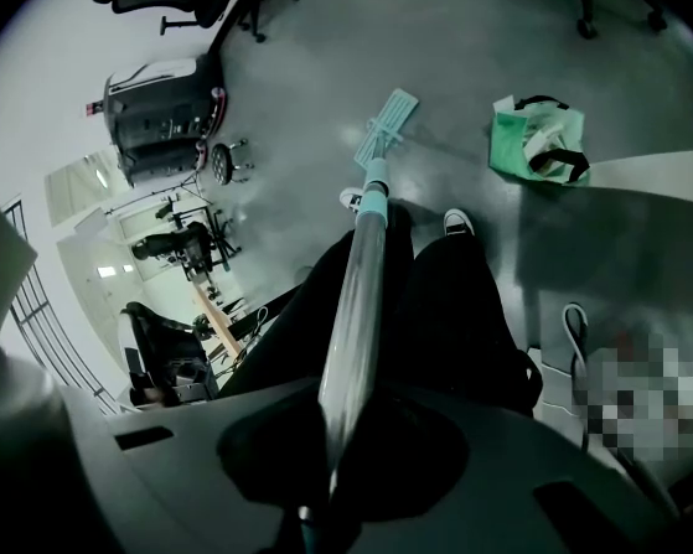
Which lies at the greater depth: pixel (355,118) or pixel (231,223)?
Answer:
Pixel (231,223)
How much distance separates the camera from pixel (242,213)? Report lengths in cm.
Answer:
179.2 centimetres
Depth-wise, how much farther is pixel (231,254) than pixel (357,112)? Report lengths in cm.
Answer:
171.6 centimetres
